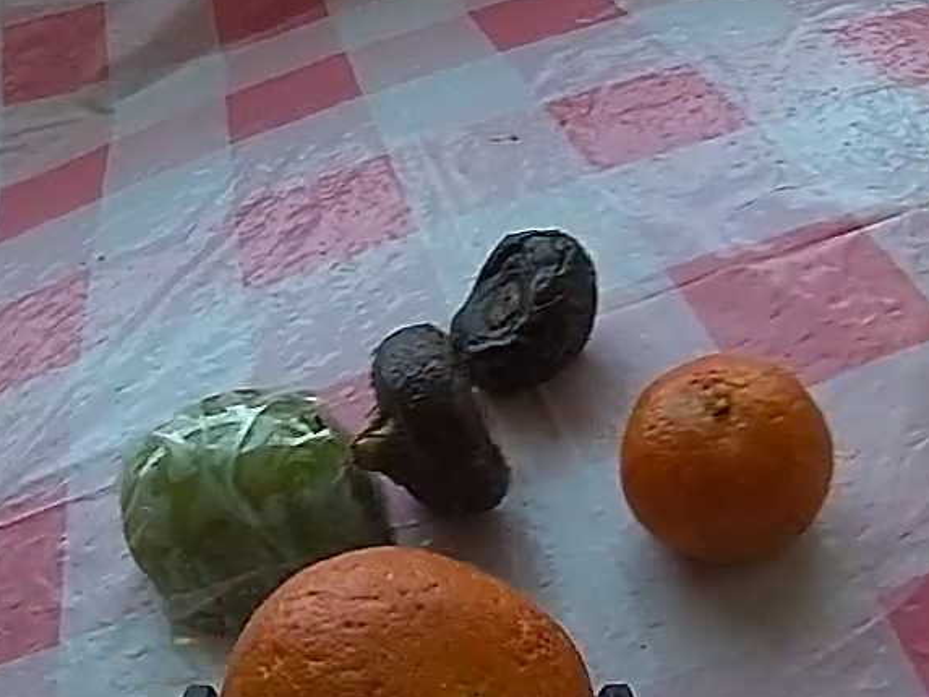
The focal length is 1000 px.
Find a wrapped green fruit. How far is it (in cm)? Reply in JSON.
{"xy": [244, 504], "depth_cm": 20.1}
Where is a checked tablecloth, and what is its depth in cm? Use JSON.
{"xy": [730, 125], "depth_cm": 29.5}
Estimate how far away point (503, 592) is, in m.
0.11
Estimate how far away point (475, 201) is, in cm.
30.1
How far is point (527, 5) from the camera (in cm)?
40.1
